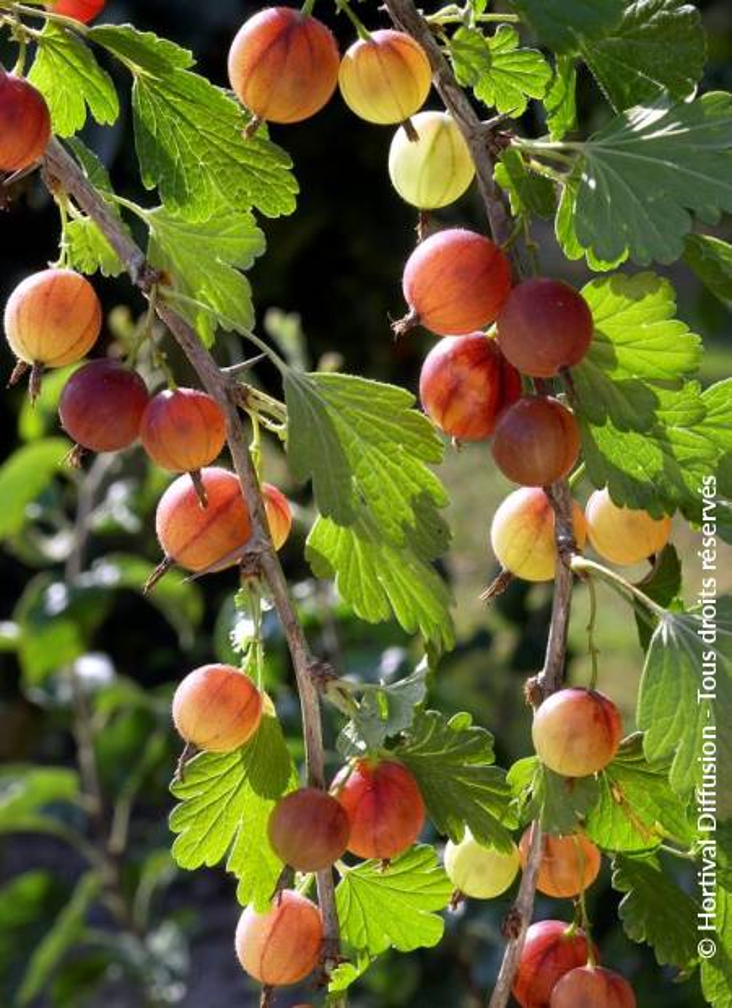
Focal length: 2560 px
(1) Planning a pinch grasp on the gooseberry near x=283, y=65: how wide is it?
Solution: 20 mm
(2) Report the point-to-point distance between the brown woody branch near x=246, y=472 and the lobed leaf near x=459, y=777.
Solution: 71 mm
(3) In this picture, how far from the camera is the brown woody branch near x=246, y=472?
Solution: 450 mm
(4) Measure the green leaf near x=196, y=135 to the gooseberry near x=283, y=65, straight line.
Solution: 30 mm
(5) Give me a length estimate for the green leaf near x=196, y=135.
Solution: 45 mm
